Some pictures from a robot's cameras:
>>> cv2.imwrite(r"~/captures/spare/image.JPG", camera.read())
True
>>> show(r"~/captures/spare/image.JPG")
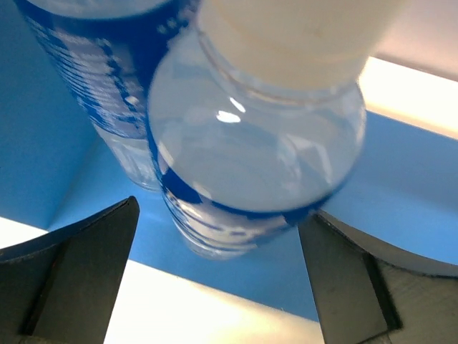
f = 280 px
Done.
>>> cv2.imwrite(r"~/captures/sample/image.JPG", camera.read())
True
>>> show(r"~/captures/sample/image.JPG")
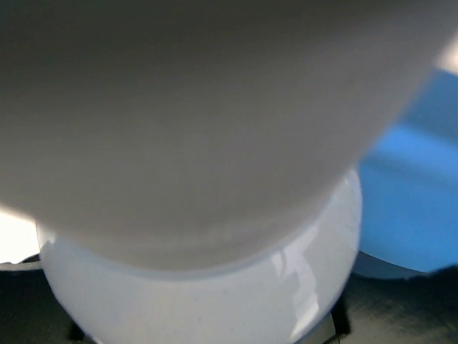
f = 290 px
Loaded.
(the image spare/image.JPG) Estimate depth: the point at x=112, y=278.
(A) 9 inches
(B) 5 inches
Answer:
B
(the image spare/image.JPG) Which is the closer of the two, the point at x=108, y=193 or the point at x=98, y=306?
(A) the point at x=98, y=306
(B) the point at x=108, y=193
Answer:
A
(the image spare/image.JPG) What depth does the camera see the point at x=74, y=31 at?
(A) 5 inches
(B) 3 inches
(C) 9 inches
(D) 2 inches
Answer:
B
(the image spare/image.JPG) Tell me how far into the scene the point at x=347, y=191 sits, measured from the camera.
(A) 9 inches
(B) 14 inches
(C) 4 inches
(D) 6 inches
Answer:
A
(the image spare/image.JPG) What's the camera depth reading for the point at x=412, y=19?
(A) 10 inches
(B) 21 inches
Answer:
A
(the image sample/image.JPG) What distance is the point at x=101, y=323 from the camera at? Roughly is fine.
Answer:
1 inch.
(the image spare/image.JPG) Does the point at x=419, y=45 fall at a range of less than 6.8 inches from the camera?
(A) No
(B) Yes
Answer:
A
